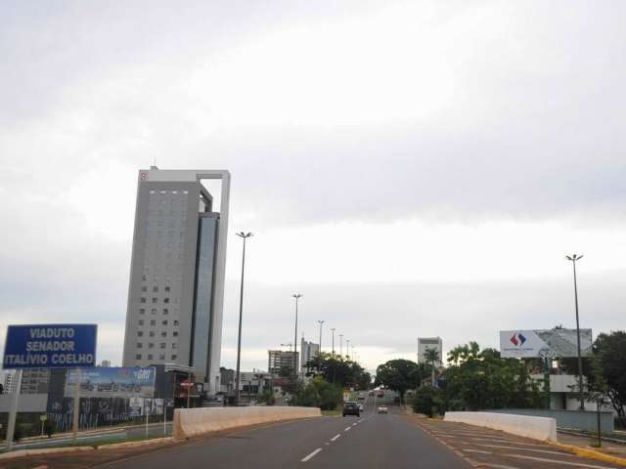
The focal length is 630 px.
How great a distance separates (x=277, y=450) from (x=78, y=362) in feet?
20.3

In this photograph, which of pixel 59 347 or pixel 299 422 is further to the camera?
pixel 299 422

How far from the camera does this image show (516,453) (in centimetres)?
1805

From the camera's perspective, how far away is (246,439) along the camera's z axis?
73.9ft

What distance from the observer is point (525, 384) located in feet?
243

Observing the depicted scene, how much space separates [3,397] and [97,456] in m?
58.0

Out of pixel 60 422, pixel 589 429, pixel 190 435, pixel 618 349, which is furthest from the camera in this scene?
pixel 618 349

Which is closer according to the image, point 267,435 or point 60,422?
point 267,435

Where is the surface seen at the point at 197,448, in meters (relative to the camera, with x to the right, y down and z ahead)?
(-3.35, 6.21, 18.22)

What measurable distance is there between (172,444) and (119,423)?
3457cm

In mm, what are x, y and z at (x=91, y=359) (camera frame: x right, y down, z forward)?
(-6368, 3585, 18094)

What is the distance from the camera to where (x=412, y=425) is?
127ft

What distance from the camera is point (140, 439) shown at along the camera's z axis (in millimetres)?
20656

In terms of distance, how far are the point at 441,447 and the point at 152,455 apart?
30.7 feet

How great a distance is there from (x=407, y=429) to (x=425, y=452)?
15.2 m

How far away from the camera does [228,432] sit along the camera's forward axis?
26.8 meters

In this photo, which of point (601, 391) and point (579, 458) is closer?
point (579, 458)

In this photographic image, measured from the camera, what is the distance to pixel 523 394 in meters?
73.8

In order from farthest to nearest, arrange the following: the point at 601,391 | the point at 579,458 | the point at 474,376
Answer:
the point at 474,376 > the point at 601,391 > the point at 579,458

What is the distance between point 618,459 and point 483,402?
59903mm

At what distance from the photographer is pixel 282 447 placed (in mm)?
19125

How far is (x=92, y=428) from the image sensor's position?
46.5 m

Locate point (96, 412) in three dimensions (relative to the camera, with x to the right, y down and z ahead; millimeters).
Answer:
(-17639, 14533, 51250)
